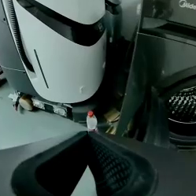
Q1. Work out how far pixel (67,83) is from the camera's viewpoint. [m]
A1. 0.594 m

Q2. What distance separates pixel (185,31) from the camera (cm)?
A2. 20.5 cm

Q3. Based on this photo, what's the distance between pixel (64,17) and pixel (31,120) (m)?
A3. 0.841 m

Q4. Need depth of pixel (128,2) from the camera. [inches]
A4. 46.8 in

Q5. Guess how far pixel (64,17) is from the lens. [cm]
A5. 37.0 cm

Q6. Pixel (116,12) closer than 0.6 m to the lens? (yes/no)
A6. no

